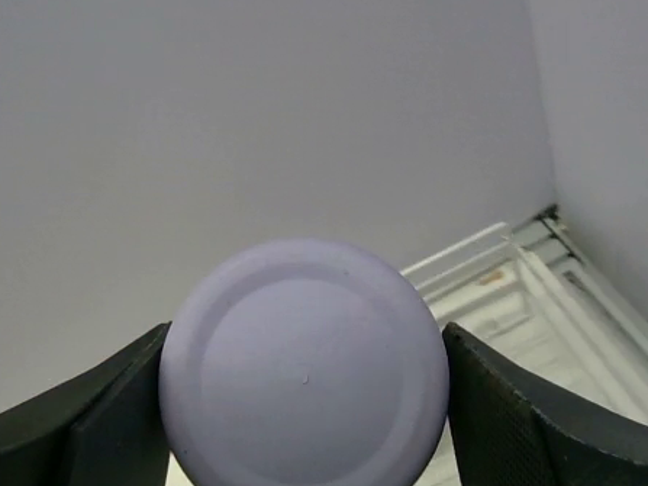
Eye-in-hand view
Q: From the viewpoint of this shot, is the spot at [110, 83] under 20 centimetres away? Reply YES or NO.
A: NO
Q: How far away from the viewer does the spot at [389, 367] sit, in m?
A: 0.11 metres
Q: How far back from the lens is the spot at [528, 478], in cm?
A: 9 centimetres
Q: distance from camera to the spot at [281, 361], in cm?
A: 11 centimetres
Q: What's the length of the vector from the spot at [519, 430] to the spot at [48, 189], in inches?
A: 16 inches
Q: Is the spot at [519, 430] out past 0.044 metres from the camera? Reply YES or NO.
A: YES
